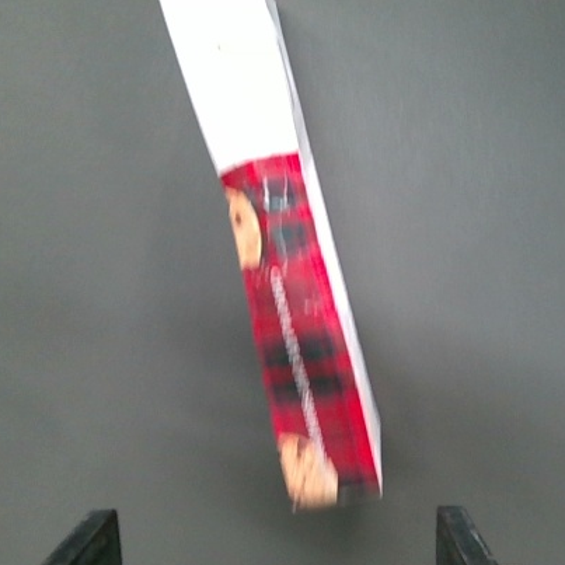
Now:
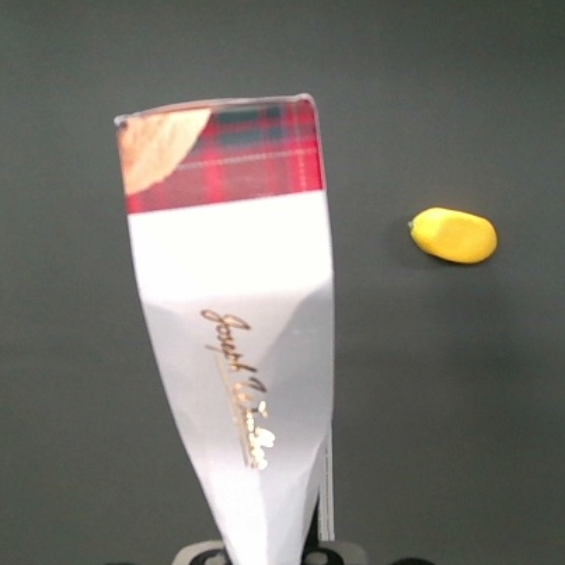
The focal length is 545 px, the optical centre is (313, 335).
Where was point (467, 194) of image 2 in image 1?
out of view
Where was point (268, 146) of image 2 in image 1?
moved
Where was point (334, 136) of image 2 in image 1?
out of view
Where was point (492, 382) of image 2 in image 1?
out of view
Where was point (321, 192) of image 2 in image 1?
moved
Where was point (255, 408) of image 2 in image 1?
out of view
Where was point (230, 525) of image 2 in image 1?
moved
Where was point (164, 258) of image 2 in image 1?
moved
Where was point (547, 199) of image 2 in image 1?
out of view
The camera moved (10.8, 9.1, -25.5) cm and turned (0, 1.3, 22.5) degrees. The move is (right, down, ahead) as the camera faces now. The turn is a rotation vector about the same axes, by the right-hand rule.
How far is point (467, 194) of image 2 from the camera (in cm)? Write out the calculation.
Match in image 1: out of view, so can't triangulate
Depth ~ 53.7 cm
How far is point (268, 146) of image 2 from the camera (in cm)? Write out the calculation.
Match in image 1: it moved, so can't triangulate
Depth ~ 10.8 cm
